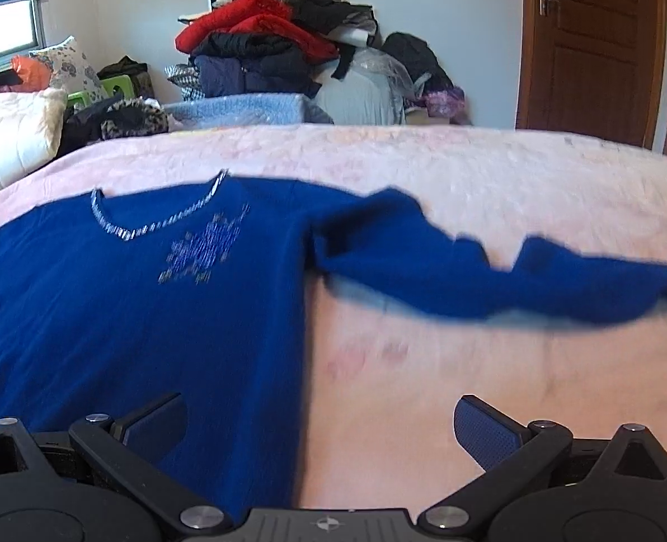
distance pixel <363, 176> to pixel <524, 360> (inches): 12
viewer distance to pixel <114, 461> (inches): 3
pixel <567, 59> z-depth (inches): 67
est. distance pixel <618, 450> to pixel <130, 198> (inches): 19
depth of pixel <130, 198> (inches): 17
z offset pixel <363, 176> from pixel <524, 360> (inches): 9
